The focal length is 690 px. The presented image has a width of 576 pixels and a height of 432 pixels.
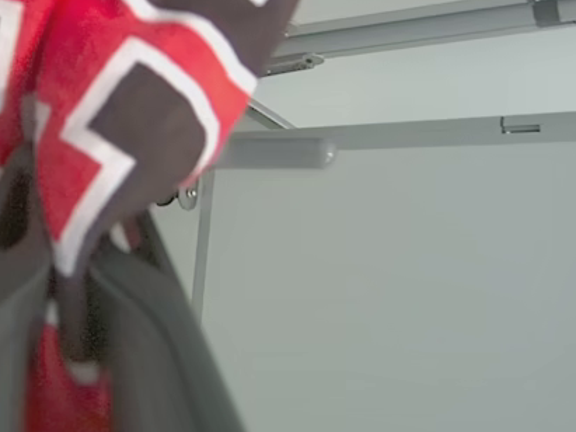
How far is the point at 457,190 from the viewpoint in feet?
2.849

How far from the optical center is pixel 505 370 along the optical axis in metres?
0.836

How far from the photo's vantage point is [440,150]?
874 mm

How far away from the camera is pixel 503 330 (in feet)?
2.758

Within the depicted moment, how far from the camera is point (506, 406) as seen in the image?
831 millimetres

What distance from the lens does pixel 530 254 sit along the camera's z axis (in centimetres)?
83.6
